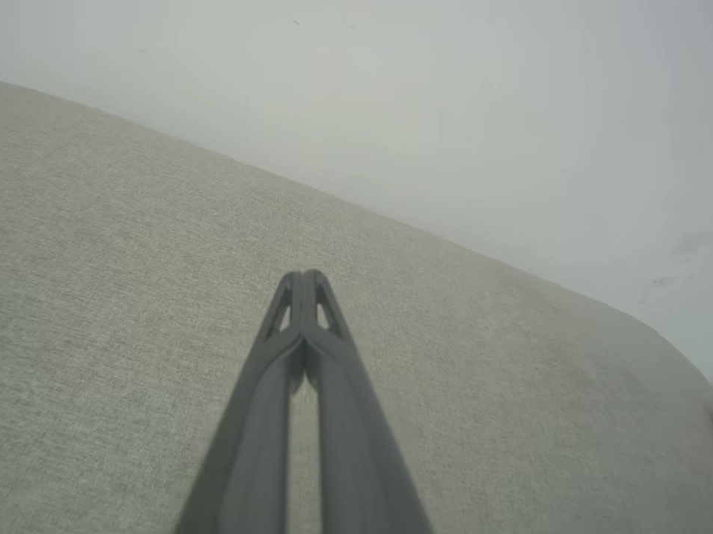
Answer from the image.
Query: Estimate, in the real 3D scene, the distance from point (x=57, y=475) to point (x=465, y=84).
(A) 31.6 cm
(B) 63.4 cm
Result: B
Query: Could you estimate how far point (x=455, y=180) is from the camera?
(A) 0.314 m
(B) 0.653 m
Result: B
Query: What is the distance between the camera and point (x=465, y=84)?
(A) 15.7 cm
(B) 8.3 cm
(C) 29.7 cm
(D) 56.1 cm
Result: D
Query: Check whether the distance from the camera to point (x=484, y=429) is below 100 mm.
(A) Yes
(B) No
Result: B
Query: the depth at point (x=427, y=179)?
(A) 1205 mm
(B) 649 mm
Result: B
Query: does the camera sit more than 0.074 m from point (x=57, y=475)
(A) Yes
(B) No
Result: A
